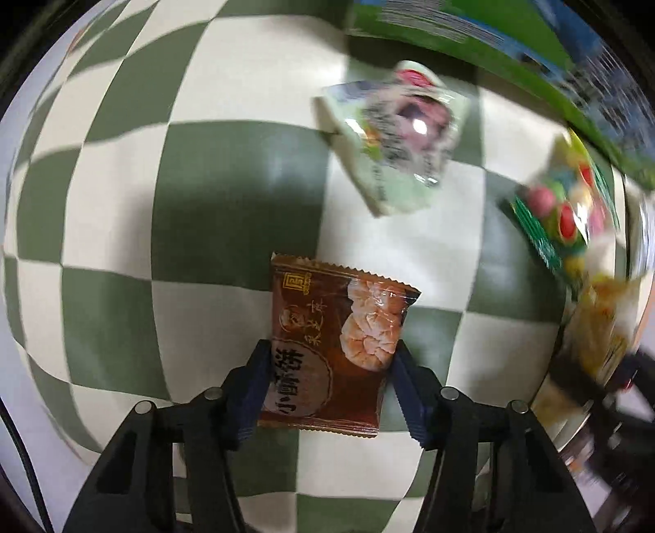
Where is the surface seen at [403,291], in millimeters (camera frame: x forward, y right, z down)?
(97, 30, 5)

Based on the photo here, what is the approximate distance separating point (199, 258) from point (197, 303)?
0.019m

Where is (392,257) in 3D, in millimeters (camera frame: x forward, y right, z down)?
(101, 27, -8)

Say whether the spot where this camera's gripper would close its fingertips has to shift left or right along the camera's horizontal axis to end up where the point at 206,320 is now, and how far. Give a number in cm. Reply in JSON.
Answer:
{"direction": "left", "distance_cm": 5.1}

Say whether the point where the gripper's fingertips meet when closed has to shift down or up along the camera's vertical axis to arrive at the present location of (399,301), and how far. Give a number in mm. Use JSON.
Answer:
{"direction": "up", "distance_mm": 25}

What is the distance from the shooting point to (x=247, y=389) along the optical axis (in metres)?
0.078

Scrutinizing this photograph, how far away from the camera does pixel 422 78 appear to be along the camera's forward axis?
81 mm

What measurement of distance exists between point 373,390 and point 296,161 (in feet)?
0.337

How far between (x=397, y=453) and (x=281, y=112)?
0.602 ft

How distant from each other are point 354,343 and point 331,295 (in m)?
0.022

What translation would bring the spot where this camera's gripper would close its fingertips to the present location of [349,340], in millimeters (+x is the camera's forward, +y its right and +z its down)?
(-32, 9, -10)

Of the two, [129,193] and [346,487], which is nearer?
[129,193]

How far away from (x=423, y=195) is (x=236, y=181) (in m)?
0.076

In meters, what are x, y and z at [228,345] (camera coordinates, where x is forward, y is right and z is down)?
(0.101, -0.043, 0.029)

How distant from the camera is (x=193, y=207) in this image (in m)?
0.092

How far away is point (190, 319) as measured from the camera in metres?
0.097

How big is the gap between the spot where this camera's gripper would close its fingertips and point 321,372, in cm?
3.1

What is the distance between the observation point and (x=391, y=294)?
0.316 ft

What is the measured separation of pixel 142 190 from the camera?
0.280ft

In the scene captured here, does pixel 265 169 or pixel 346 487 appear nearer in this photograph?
pixel 265 169

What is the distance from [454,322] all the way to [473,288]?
1.9 cm

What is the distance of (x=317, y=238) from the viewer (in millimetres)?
100

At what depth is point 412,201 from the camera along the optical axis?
0.094m

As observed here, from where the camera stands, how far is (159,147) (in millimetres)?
85
